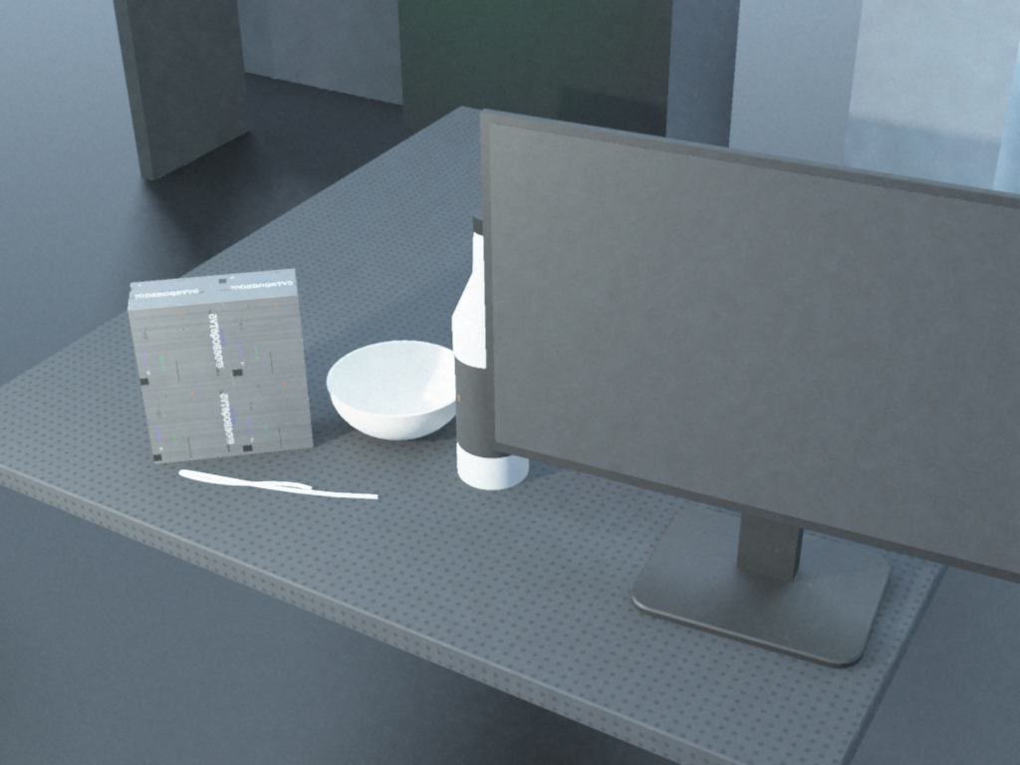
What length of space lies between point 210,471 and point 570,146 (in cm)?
57.5

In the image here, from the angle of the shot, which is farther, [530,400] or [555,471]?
[555,471]

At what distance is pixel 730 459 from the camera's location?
4.252ft

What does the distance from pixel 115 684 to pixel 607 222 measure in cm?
136.9

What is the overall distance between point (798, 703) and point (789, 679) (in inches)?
1.15

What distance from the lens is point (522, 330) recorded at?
1323 mm

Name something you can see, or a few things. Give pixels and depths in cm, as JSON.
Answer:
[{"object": "monitor", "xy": [758, 366], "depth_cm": 123.4}, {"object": "box", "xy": [221, 365], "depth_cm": 148.9}]

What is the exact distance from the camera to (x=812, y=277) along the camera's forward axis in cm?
117.1

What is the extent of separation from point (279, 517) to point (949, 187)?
741 mm

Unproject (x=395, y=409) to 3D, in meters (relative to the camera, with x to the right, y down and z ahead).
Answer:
(-0.130, 0.031, 1.620)

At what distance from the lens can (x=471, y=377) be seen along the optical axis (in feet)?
4.683

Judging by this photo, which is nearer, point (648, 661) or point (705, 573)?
point (648, 661)

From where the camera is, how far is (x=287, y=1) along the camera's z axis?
14.258ft

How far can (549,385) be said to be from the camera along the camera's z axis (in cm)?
134.2

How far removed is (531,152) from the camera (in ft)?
4.018

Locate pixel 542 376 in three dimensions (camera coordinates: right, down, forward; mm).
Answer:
(31, -6, 1340)

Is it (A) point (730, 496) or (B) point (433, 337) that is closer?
(A) point (730, 496)

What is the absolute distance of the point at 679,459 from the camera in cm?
132.0
